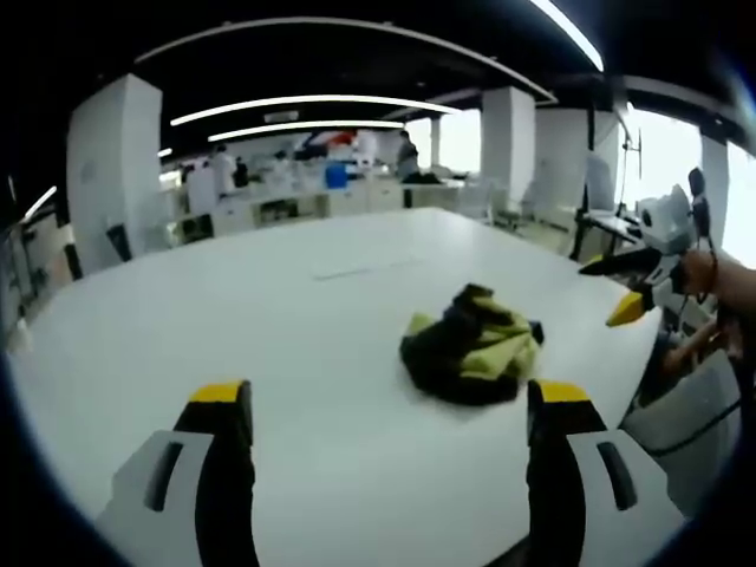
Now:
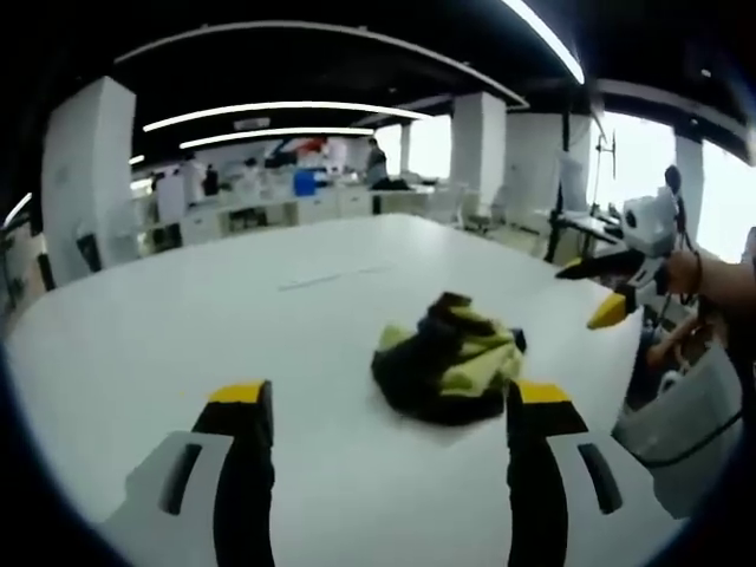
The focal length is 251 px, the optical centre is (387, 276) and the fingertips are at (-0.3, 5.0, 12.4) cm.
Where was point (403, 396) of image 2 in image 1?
[427, 378]
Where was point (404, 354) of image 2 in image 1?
[430, 339]
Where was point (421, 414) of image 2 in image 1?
[443, 394]
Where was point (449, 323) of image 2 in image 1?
[470, 312]
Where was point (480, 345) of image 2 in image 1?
[498, 333]
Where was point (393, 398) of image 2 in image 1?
[419, 380]
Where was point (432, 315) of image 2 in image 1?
[457, 305]
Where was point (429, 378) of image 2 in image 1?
[451, 361]
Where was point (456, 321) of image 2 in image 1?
[477, 311]
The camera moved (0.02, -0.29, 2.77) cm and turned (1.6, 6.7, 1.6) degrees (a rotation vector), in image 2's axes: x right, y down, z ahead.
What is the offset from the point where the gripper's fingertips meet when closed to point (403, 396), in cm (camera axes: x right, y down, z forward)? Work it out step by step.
Same point in image 1: (427, 378)
Lens distortion: too large to triangulate
Estimated depth: about 24.7 cm
Right of the camera: about 1.7 cm
Down from the camera: about 12.8 cm
From the fingertips = (right, down, depth) - fingertips = (1.7, 12.8, 24.7) - (-0.3, 5.0, 12.4) = (2.0, 7.8, 12.3) cm
Is that point where the fingertips would close? no
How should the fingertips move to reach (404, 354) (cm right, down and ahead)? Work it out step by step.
Same point in image 1: (430, 339)
Lens distortion: small
Without the rotation = (430, 339) rotated by (-1.6, -6.7, -1.6) degrees = (402, 345)
Disparity in y = 345 - 354 = -9 px, too small to triangulate
Estimated depth: about 25.5 cm
Right of the camera: about 1.9 cm
Down from the camera: about 8.1 cm
From the fingertips = (right, down, depth) - fingertips = (1.9, 8.1, 25.5) - (-0.3, 5.0, 12.4) = (2.2, 3.1, 13.1) cm
Is that point where the fingertips would close? no
